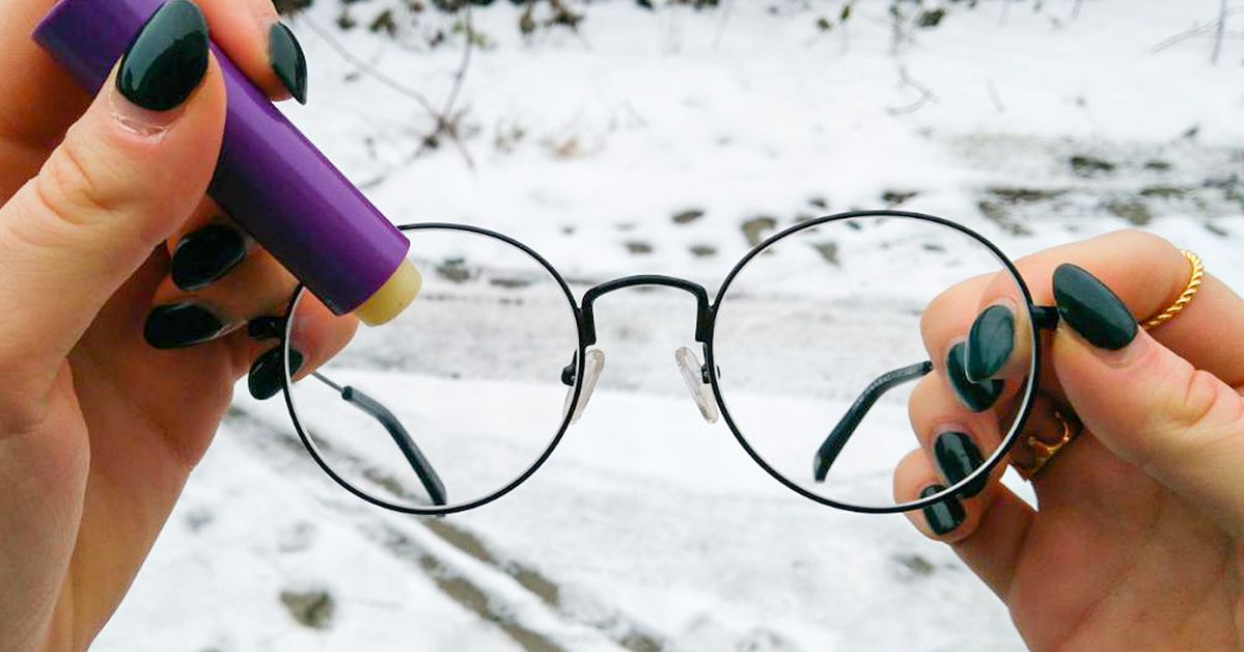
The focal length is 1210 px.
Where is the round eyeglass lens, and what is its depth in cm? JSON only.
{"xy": [873, 356], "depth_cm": 23.6}
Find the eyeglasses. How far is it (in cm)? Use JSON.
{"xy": [742, 361], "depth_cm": 23.7}
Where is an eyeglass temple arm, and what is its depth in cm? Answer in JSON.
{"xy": [885, 386], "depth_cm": 21.7}
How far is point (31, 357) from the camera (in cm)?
13.4
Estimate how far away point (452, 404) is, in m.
0.232
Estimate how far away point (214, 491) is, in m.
0.219
